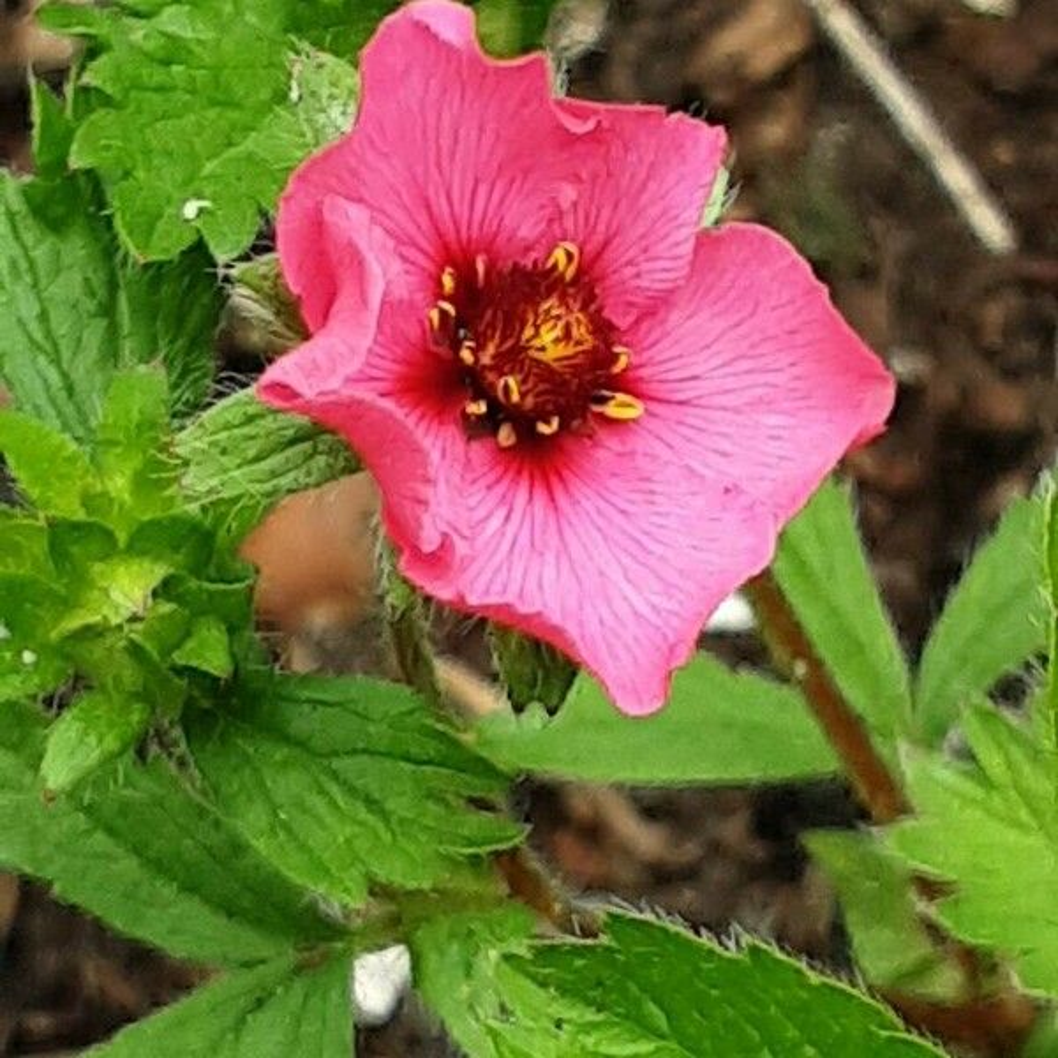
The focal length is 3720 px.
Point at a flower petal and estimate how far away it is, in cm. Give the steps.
Pixel: (596, 554)
Edge pixels: (406, 551), (755, 572)
Apparent span = sqrt((755 - 406)^2 + (572 - 551)^2) = 350 px
Actual span: about 1.4 cm
Depth = focal length * actual span / apparent span = 3720 * 1.4 / 350 = 14.9 cm
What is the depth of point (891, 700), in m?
0.19
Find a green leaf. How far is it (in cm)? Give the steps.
Pixel: (683, 1004)
Edge pixels: (503, 986), (937, 1053)
Apparent span = sqrt((937 - 503)^2 + (1053 - 986)^2) = 439 px
Actual span: about 1.7 cm
Depth = focal length * actual span / apparent span = 3720 * 1.7 / 439 = 14.4 cm
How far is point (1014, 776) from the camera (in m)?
0.16
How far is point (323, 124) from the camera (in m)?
0.15
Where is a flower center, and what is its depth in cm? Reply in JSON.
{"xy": [531, 348], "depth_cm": 15.4}
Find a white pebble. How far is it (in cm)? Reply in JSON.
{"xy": [379, 984], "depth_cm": 21.0}
